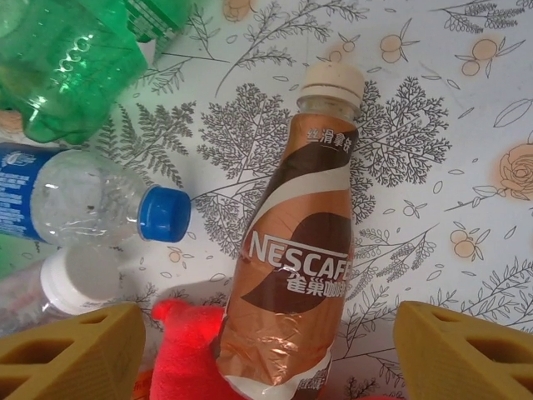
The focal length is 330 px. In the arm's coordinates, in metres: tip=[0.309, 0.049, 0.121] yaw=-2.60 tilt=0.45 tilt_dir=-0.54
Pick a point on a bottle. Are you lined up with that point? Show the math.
Bottle: at (284, 310)
Going straight down, the gripper lands at: (294, 270)
Gap right in the picture ~ -0.004 m
Gap up in the picture ~ -0.018 m
Picture right, in the arm's axes = (cos(yaw), sin(yaw)) = (cos(-2.60), sin(-2.60)) = (-0.857, -0.516)
Picture up, in the arm's axes = (-sin(yaw), cos(yaw)) = (0.516, -0.857)
Move = gap right * picture right + gap up * picture up = -0.004 * (-0.857, -0.516) + (-0.018) * (0.516, -0.857) = (-0.006, 0.017) m
Target = tip + move = (0.309, 0.049) + (-0.006, 0.017) = (0.303, 0.066) m
Length of the move = sqrt((-0.006)**2 + 0.017**2) = 0.018 m
Lined up (within 0.02 m)? 0.018 < 0.02, so yes
